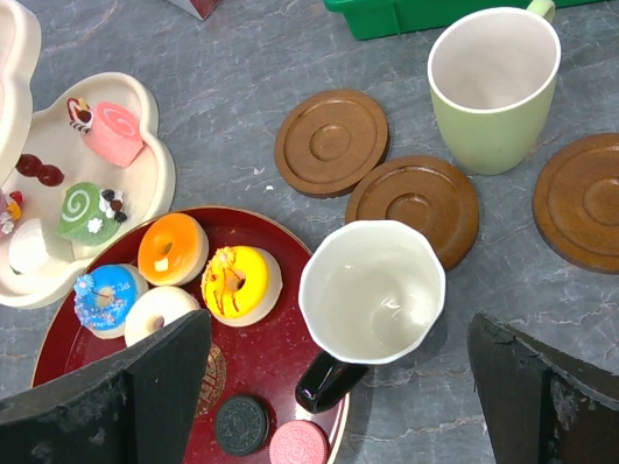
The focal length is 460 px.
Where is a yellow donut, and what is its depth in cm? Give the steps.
Location: (237, 273)
Opposite edges: (235, 246), (235, 318)
Size in the image = 318 - 246 = 72 px
Physical size ≈ 6.1 cm
Depth = focal length × physical size / size in the image = 460 × 6.1 / 72 = 39.0 cm
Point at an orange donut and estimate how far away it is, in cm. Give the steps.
Location: (173, 252)
Opposite edges: (173, 213), (173, 285)
Size in the image = 285 - 213 = 72 px
Physical size ≈ 6.6 cm
Depth = focal length × physical size / size in the image = 460 × 6.6 / 72 = 42.2 cm
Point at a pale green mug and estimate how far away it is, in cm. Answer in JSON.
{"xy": [493, 63], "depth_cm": 33.3}
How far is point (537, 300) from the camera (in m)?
0.334
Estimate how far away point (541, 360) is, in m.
0.100
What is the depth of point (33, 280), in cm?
47.0
